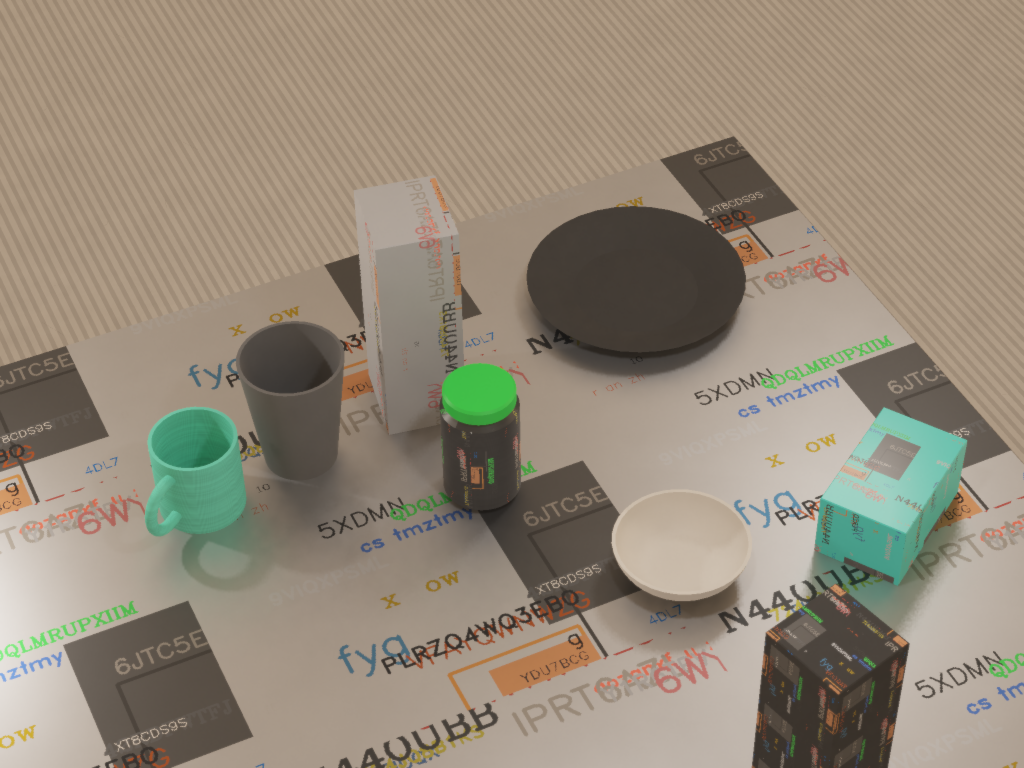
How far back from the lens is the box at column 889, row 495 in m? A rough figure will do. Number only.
1.8
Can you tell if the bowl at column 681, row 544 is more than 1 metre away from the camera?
yep
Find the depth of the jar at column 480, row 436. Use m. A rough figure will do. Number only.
1.8
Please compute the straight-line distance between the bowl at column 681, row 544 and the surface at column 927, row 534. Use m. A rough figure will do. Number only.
0.2
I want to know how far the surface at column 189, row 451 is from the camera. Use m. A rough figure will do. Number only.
1.9
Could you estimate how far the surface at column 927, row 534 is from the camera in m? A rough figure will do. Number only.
1.8
